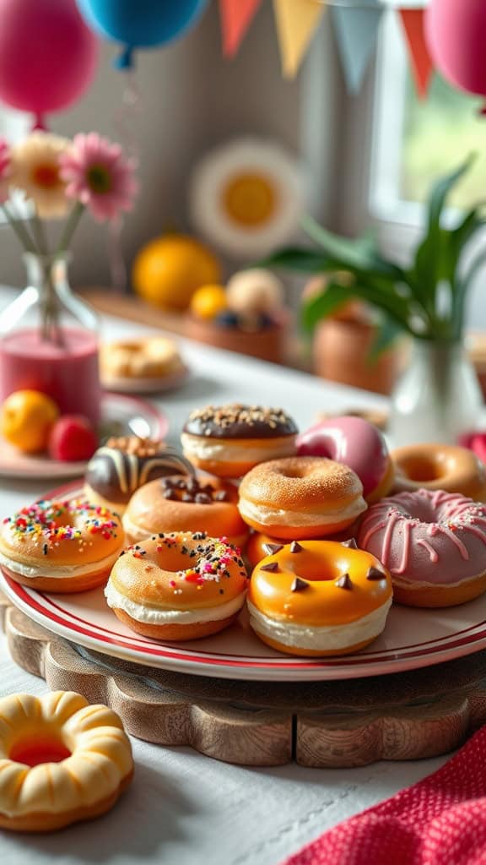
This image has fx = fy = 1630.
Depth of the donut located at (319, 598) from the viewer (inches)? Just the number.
37.6
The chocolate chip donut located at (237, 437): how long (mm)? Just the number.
77
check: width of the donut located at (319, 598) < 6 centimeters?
No
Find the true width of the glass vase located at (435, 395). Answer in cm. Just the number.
8.9
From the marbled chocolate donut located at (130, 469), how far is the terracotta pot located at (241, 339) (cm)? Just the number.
110.8
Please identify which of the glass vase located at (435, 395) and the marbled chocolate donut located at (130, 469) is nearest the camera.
marbled chocolate donut
